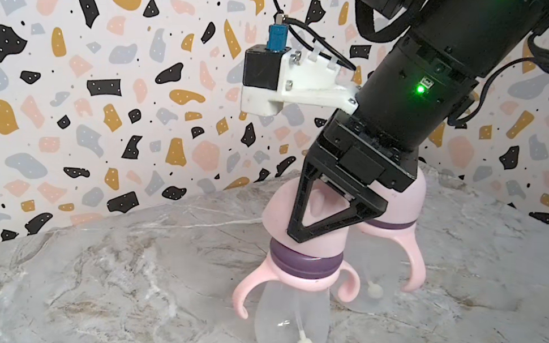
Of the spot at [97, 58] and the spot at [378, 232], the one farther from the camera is the spot at [97, 58].
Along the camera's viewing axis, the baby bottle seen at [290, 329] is 462 mm out.
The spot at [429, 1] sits 285 mm from the camera.
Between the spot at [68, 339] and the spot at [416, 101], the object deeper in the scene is the spot at [68, 339].
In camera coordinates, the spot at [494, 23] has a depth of 262 mm.
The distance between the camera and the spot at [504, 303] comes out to 560 mm.
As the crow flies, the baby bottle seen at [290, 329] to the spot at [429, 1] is 338 mm.
